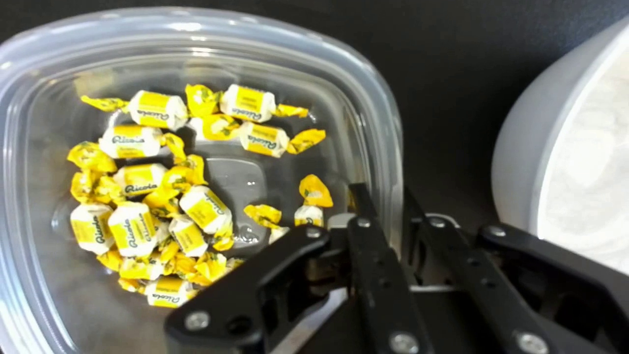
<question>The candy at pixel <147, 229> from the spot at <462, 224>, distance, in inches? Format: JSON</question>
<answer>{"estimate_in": 6.9}</answer>
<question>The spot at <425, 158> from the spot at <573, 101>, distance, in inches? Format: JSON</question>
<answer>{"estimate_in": 3.4}</answer>
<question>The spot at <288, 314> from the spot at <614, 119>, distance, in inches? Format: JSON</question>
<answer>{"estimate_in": 8.2}</answer>
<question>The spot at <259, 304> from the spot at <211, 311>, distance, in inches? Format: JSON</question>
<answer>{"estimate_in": 0.5}</answer>
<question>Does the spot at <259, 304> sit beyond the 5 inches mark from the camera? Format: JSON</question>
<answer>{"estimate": false}</answer>
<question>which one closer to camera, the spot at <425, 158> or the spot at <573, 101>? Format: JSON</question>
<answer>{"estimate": "spot at <573, 101>"}</answer>
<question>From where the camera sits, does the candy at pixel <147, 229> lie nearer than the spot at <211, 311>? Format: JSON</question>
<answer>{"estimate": false}</answer>
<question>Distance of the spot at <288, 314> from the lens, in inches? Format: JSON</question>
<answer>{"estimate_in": 4.4}</answer>
